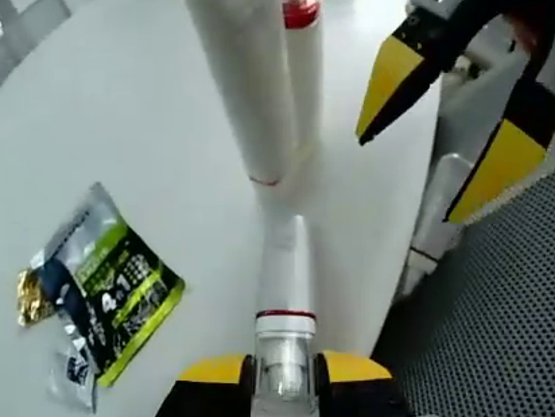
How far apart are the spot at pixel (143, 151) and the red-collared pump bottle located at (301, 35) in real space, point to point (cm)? The estimated distance from the red-collared pump bottle located at (301, 35) to the spot at pixel (143, 151) is 19.3 cm.
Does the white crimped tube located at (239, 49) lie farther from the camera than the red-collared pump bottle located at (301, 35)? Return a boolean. False
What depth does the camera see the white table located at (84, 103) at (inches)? The white table located at (84, 103) sits 12.7 in from the camera.
